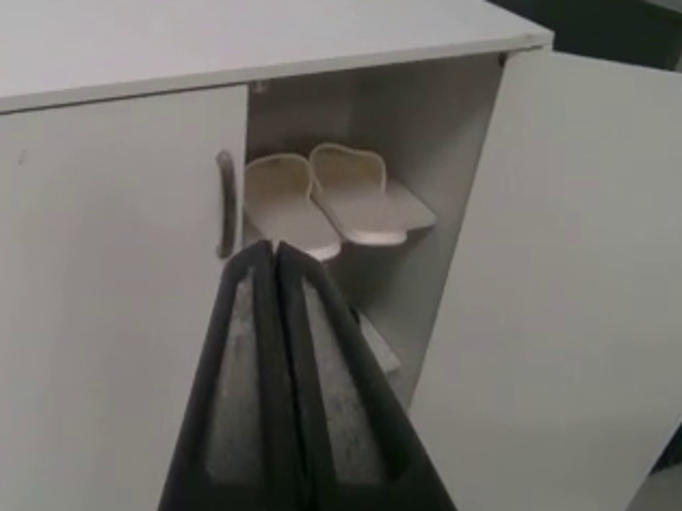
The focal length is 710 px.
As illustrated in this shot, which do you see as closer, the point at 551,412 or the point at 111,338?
the point at 111,338

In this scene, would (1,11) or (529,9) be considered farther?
(529,9)

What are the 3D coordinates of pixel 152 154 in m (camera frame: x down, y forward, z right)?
(-0.062, 0.423, -0.115)

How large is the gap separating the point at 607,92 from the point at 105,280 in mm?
364

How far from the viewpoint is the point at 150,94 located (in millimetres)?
404

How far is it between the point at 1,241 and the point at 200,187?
0.13 metres

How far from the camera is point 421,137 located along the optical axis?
675mm

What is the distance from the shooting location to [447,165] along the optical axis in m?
0.64

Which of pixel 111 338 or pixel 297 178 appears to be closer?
pixel 111 338

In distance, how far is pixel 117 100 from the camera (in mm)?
395

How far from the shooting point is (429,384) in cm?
70.9

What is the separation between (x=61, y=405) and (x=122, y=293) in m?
0.11

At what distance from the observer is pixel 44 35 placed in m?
0.44

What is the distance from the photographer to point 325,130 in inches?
30.96

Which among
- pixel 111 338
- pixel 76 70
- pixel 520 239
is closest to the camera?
pixel 76 70

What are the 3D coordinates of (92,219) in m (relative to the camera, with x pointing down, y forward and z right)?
(-0.023, 0.426, -0.156)

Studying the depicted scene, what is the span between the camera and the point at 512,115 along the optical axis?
0.55 meters

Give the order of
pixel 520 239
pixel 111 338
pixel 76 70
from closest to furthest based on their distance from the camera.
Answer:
pixel 76 70 < pixel 111 338 < pixel 520 239

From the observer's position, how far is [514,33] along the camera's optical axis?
0.51 m

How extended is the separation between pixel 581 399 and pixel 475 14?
34.2 centimetres

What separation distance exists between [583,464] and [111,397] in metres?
0.44

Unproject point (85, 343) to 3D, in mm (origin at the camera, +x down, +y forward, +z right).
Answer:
(61, 475, -180)

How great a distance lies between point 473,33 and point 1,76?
0.31 m
